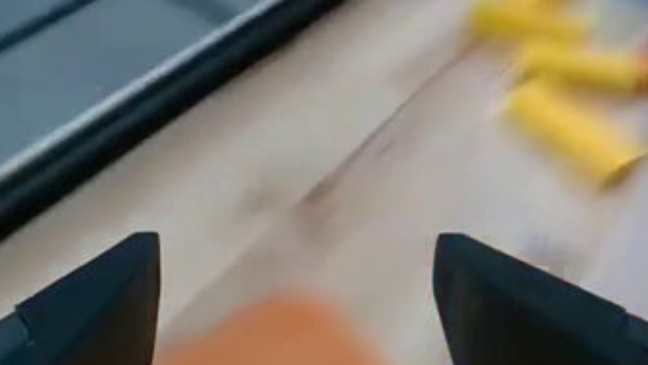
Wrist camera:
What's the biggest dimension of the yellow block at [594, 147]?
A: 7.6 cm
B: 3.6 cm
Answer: A
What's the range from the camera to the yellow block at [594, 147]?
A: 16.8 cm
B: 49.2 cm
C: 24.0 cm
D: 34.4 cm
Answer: D
